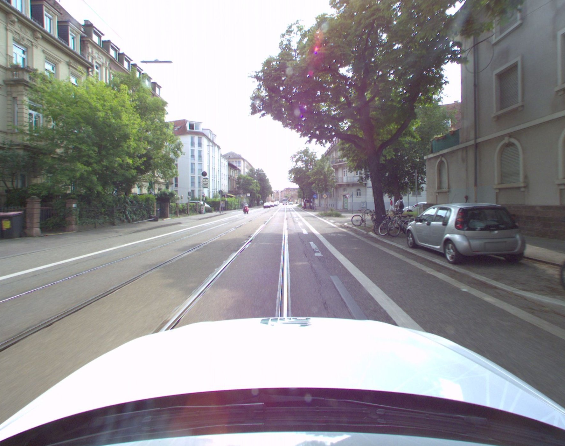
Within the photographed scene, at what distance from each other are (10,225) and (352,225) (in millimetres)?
16425

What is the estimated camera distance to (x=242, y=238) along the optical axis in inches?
522

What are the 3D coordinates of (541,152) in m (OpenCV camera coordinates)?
(9.05, -2.45, 10.68)

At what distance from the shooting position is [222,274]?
22.0ft

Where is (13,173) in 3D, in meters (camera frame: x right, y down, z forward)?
(-14.04, -2.54, 15.84)

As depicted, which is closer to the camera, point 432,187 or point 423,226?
point 423,226

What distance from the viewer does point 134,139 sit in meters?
18.5

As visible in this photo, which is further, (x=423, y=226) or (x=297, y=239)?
(x=297, y=239)

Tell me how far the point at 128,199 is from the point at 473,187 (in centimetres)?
2135

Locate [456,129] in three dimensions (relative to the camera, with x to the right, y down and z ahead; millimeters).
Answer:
(9255, -4933, 16171)

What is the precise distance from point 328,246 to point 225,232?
23.8 feet

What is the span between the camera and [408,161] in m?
29.9

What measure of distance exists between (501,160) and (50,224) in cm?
2164

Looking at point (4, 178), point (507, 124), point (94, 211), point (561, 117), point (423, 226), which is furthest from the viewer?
point (94, 211)

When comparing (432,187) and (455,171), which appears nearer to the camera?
(455,171)

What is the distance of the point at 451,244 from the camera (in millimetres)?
7721

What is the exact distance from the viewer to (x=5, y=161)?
15383mm

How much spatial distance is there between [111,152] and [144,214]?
7419 mm

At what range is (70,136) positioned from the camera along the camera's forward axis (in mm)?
15366

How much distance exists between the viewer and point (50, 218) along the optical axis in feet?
52.8

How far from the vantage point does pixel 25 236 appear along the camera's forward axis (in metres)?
13.4

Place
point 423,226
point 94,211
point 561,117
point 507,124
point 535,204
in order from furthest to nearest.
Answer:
point 94,211 → point 507,124 → point 535,204 → point 561,117 → point 423,226

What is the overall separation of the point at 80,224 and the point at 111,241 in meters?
5.65
